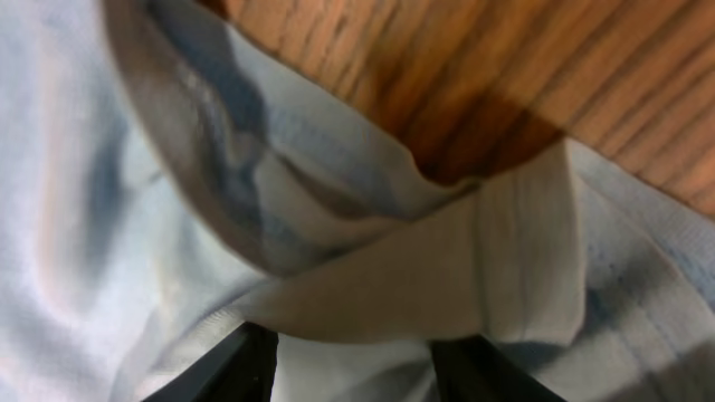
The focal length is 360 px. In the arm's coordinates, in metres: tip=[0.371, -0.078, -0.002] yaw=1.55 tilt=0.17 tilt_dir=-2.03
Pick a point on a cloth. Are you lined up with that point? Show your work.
Cloth: at (215, 204)
Going straight down, the gripper lands at: (354, 330)
Gap right in the picture ≈ -0.039 m
Gap up in the picture ≈ 0.030 m
Picture right, in the arm's axes = (cos(yaw), sin(yaw)) = (cos(1.55), sin(1.55)) = (0.021, 1.000)
Picture up, in the arm's axes = (-sin(yaw), cos(yaw)) = (-1.000, 0.021)
Move = gap right × picture right + gap up × picture up = -0.039 × (0.021, 1.000) + 0.030 × (-1.000, 0.021) = (-0.031, -0.038) m
Goal = tip + move = (0.371, -0.078) + (-0.031, -0.038) = (0.340, -0.116) m
Distance to move = √((-0.031)² + (-0.038)²) = 0.049 m
Lined up (within 0.02 m)? 0.049 ≥ 0.02, so no
